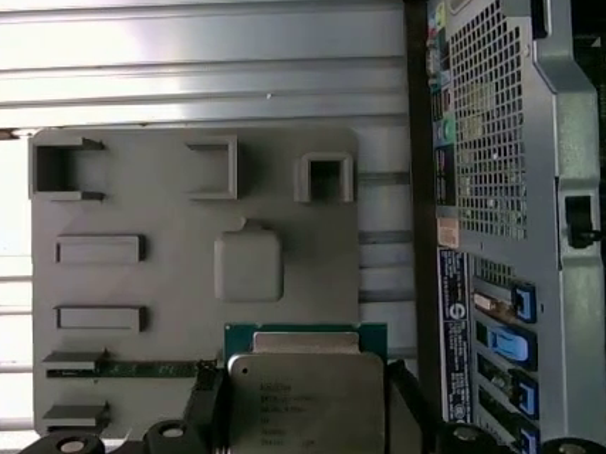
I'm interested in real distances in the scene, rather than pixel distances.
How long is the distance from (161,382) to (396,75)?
0.257 metres

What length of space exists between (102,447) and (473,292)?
0.982ft

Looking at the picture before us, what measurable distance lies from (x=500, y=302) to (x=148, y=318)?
0.722 ft

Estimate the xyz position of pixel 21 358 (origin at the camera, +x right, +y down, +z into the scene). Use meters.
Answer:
(-0.193, 0.090, 0.378)

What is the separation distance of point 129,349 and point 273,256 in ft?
0.611

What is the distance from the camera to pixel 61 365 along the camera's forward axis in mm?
350

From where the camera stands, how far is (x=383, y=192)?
0.385 metres

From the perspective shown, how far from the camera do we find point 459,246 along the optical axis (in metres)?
0.332

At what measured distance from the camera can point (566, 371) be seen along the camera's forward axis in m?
0.223

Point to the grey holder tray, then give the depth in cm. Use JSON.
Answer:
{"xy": [145, 271], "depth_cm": 37.2}

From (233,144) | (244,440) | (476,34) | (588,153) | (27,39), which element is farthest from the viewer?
(27,39)

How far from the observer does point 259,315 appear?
1.255 ft

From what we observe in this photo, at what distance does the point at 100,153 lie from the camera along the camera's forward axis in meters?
0.367

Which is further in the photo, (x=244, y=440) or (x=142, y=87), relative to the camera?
(x=142, y=87)

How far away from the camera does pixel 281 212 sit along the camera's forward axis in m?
0.377

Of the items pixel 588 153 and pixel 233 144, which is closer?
pixel 588 153

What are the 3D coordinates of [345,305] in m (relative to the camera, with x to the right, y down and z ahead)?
(0.028, 0.052, 0.383)

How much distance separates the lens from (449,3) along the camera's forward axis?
1.057 ft

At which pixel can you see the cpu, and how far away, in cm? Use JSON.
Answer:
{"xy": [303, 419], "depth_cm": 15.4}
